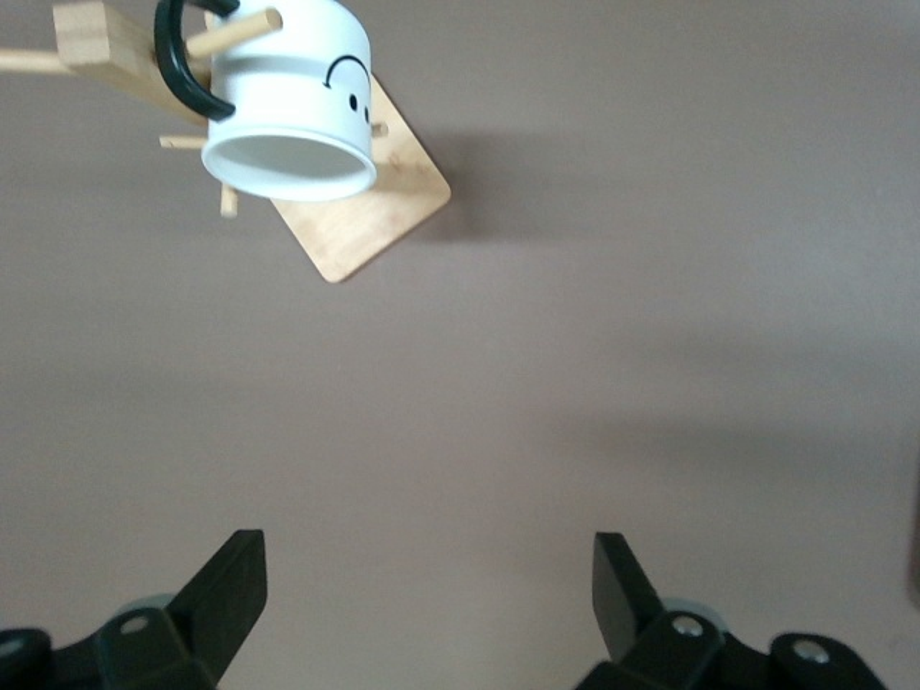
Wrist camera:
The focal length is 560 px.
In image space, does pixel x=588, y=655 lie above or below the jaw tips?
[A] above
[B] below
B
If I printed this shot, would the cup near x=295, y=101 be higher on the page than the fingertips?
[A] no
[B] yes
B
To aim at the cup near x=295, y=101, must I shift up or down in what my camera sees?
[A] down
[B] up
B
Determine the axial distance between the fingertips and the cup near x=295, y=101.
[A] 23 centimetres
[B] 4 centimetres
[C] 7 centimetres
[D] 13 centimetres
D
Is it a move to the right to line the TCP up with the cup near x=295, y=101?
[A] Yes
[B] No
B
